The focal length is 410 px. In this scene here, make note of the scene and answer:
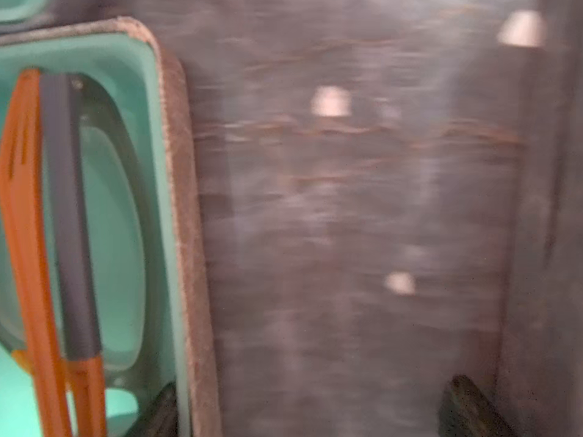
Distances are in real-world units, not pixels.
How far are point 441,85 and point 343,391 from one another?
0.072 meters

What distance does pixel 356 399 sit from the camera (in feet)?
0.336

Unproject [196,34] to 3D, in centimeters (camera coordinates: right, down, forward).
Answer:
(-2.3, -4.2, 9.8)

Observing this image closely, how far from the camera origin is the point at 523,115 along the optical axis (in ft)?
0.299

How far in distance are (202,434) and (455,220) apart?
0.232ft

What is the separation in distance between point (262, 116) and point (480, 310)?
2.65 inches

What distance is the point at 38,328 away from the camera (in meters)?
0.082

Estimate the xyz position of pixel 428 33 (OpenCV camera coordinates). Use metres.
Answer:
(0.033, -0.041, 0.092)

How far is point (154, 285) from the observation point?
0.322 ft

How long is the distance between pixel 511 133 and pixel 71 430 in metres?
0.107

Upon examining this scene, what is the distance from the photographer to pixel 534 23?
0.089 meters

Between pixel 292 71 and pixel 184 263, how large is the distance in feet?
0.157

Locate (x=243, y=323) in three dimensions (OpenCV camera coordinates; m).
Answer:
(-0.011, 0.023, 0.104)

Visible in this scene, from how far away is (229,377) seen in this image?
10.5 cm

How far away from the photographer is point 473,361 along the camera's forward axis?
99 millimetres

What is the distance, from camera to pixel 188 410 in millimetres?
90

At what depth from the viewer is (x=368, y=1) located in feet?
0.304
